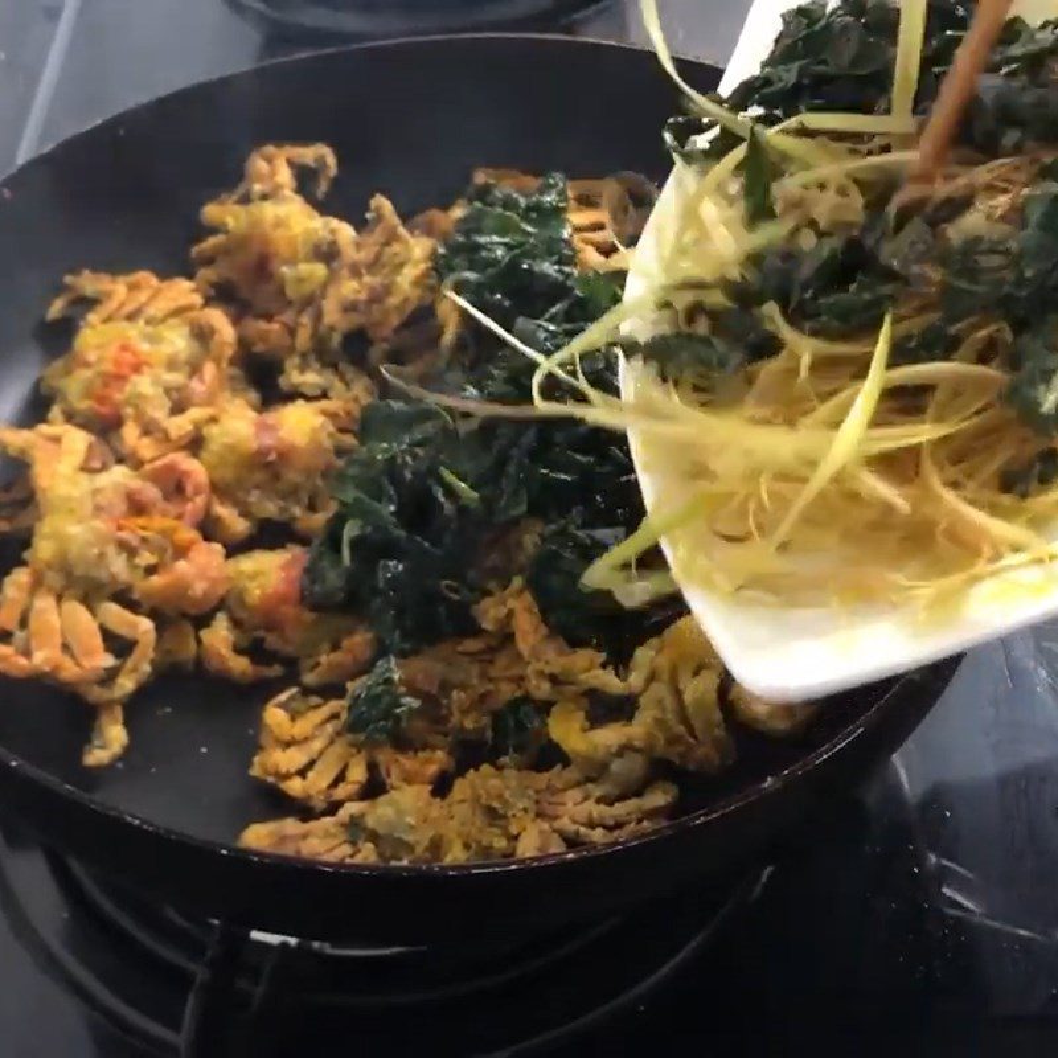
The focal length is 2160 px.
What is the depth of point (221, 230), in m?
0.719
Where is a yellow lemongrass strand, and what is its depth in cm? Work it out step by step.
Pixel: (845, 434)
Endpoints: (774, 548), (890, 312)
Size in pixels = √((890 - 774)² + (548 - 312)²) = 263 px
Actual size ≈ 6.0 cm
Depth = focal length · actual size / size in pixels = 2160 · 6.0 / 263 = 49.3 cm
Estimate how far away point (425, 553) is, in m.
0.616
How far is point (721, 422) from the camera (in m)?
0.511
